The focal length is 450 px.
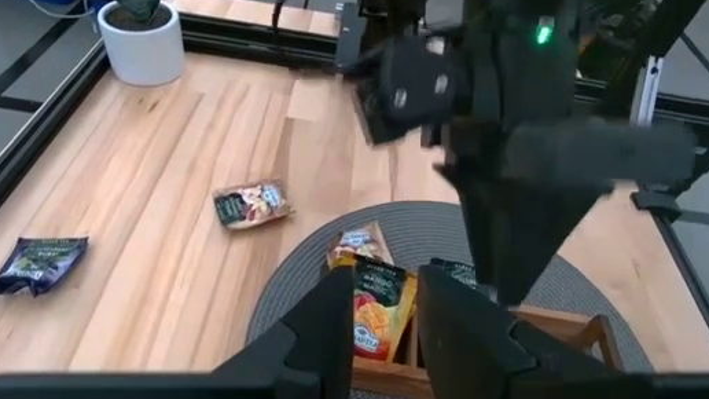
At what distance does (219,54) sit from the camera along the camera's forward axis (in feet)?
2.138

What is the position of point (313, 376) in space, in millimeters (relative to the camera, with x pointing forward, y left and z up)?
(57, 5, -23)

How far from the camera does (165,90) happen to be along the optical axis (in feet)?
1.906

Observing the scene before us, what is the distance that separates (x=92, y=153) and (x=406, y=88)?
426 millimetres

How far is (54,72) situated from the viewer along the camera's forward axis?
1895 mm

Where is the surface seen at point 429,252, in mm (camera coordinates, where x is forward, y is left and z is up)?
(464, -78, -55)

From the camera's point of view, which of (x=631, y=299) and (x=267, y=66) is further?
(x=267, y=66)

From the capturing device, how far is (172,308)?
0.383 meters

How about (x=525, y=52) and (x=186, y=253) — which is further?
(x=186, y=253)

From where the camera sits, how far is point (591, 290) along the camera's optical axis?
46.3cm

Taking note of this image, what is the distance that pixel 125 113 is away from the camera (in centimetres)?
53.9

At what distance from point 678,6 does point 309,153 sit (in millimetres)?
499

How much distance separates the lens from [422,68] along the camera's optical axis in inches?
8.02

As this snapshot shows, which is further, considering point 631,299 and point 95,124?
point 95,124

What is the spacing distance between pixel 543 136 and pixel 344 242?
0.993 feet

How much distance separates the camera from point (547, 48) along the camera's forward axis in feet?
0.682

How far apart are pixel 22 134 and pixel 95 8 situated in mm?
2055
